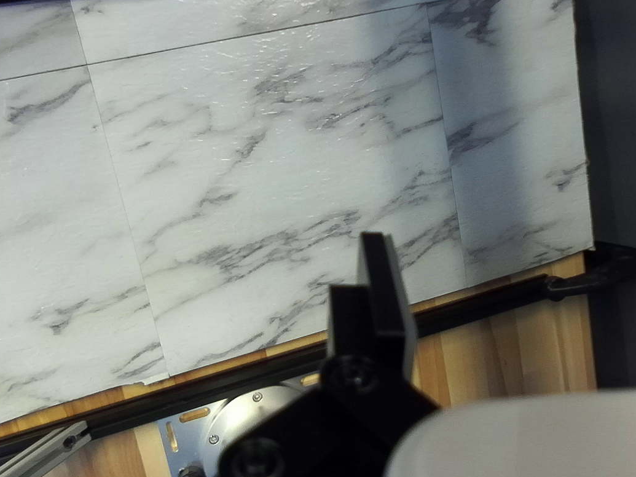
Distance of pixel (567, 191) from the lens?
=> About 0.675m from the camera.
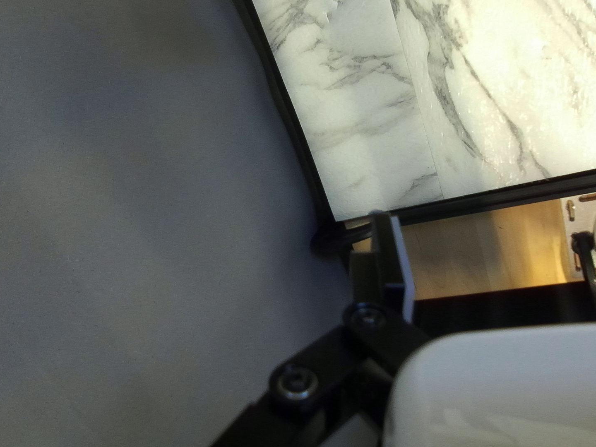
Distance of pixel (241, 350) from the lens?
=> About 0.460m from the camera.
